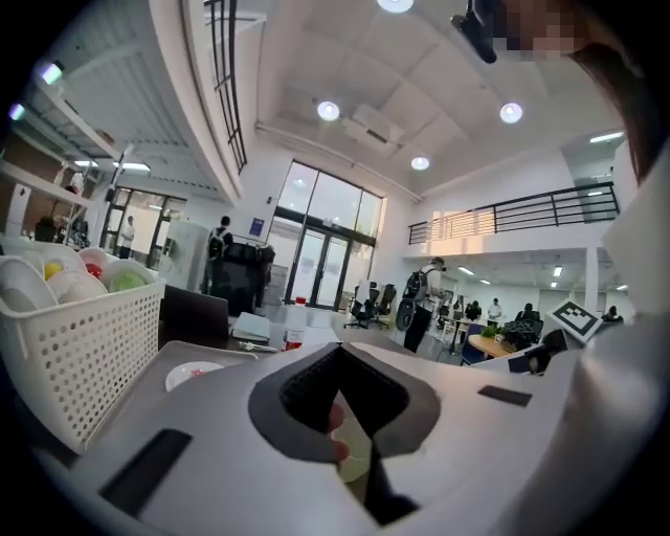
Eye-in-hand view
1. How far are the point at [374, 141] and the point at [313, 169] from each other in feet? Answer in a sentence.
The distance separating the point at [374, 141] and the point at [313, 169] is roughly 6.6 feet.
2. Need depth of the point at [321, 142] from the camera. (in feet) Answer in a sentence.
The point at [321, 142] sits 13.4 feet from the camera.
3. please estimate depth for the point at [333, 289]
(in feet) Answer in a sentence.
From the lens, the point at [333, 289] is about 15.7 feet away.
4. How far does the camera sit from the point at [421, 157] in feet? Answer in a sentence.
The point at [421, 157] is at a depth of 12.3 feet.
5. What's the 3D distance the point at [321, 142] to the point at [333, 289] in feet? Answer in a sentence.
The distance separating the point at [321, 142] and the point at [333, 289] is roughly 14.8 feet.
